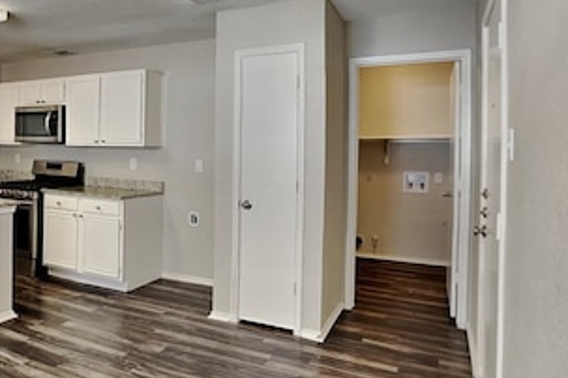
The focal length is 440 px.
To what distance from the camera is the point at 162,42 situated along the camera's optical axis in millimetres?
4188

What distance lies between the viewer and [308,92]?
9.95 feet

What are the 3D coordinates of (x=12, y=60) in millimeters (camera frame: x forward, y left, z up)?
(5042, 3378, 1592)

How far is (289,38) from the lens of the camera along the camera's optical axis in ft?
10.1

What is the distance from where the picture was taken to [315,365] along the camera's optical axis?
276 cm

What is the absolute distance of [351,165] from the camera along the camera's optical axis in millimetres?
3670

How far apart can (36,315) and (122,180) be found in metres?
1.69

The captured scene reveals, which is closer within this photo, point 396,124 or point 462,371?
point 462,371

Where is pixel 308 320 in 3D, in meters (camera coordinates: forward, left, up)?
(3.15, -0.14, -0.91)

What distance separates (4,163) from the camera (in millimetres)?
5191

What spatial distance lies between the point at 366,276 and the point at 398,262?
683 mm

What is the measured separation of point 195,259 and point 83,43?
2.45 metres

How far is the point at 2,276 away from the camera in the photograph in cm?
315

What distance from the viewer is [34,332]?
9.82ft

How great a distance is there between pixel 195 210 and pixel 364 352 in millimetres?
2110

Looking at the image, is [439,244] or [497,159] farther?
[439,244]

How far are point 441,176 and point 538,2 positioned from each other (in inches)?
159

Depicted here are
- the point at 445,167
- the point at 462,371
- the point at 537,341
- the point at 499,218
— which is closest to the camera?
the point at 537,341

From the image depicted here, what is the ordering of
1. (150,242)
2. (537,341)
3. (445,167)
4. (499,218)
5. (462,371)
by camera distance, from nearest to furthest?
(537,341)
(499,218)
(462,371)
(150,242)
(445,167)

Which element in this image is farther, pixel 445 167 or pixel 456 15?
pixel 445 167

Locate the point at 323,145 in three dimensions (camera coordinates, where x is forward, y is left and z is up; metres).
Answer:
(3.05, -0.25, 0.31)

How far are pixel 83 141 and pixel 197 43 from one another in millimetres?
1561

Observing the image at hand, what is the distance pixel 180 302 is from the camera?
12.4 ft
